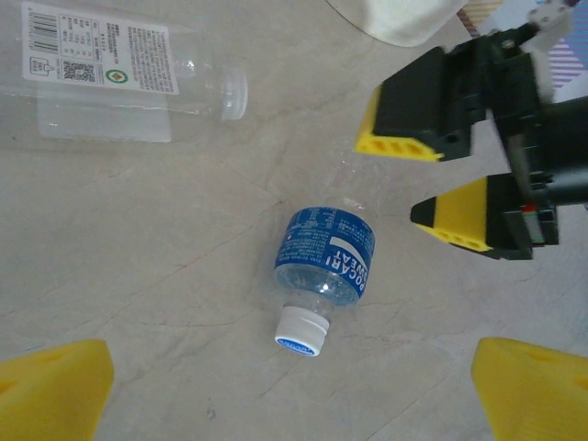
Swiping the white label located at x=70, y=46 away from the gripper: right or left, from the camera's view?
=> left
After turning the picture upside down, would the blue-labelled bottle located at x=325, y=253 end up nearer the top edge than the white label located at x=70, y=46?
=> yes
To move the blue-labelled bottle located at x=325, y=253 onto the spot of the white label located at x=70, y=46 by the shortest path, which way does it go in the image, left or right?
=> left
